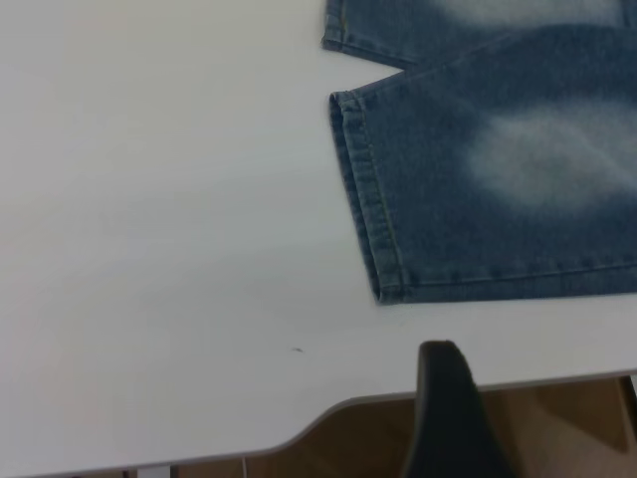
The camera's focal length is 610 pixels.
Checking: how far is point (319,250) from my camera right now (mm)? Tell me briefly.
It's roughly 421 mm from the lens.
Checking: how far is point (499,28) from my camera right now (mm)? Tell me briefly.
It's roughly 492 mm from the lens.
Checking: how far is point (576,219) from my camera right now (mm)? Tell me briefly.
It's roughly 408 mm from the lens.
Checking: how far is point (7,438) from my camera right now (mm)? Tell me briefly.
It's roughly 370 mm from the lens.
